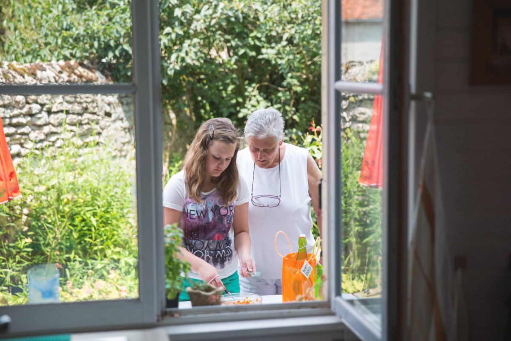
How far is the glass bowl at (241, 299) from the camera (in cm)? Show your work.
Edge pixels: (220, 299), (262, 298)
Real span ≈ 19.8 cm
Span in pixels = √((262 - 220)² + (299 - 298)²) = 42 px
Focal length ≈ 510 px
Distance from the camera = focal length × real span / span in pixels = 510 × 19.8 / 42 = 240.4 cm
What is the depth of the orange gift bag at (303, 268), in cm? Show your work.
Edge pixels: (289, 239), (282, 301)
Real span ≈ 28.4 cm
Span in pixels = √((289 - 282)² + (301 - 239)²) = 62 px
Distance from the camera = focal length × real span / span in pixels = 510 × 28.4 / 62 = 233.6 cm
